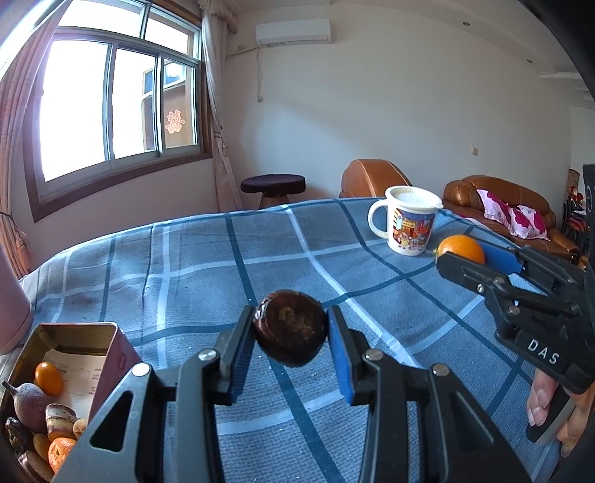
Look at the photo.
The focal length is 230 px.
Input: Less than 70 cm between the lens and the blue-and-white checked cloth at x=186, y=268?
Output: Yes.
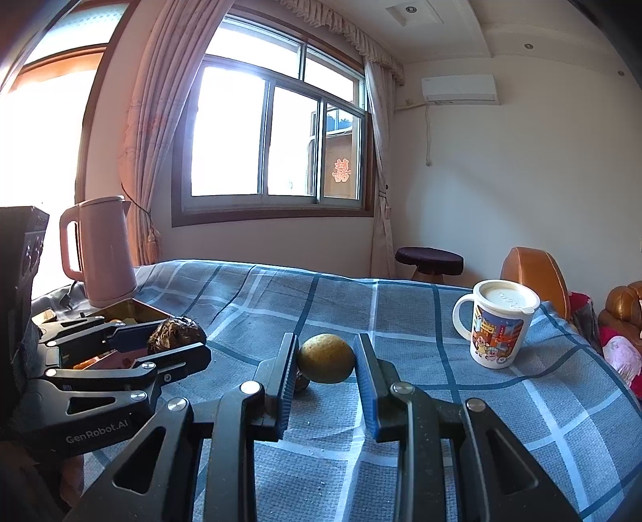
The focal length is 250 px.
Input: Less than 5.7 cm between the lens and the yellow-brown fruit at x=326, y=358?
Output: No.
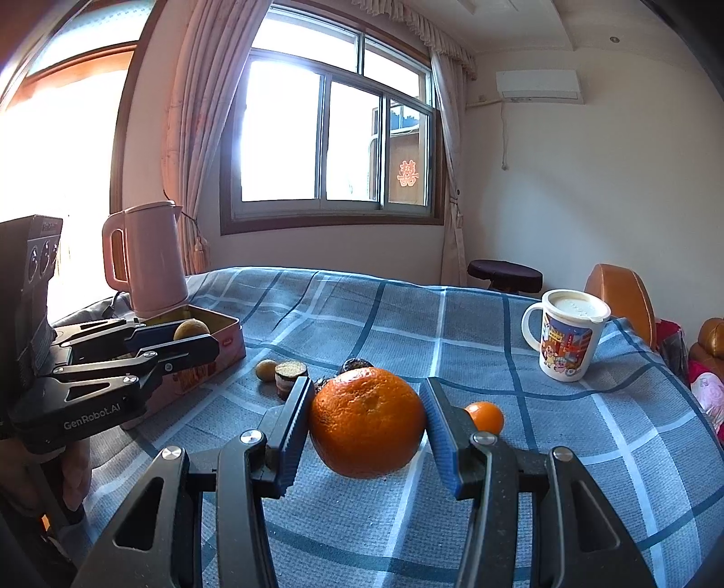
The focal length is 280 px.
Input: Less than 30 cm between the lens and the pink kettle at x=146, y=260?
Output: No.
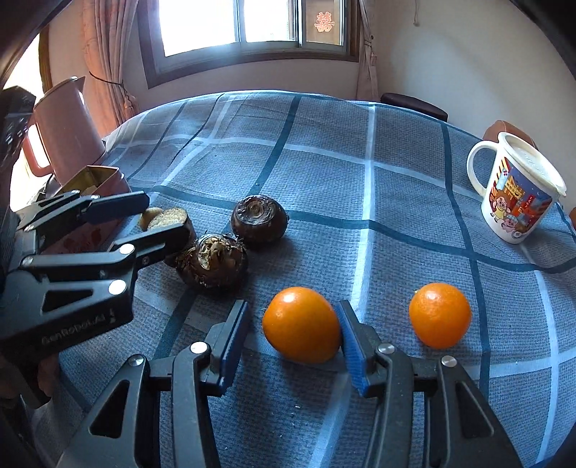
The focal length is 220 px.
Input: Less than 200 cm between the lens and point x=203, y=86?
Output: Yes.
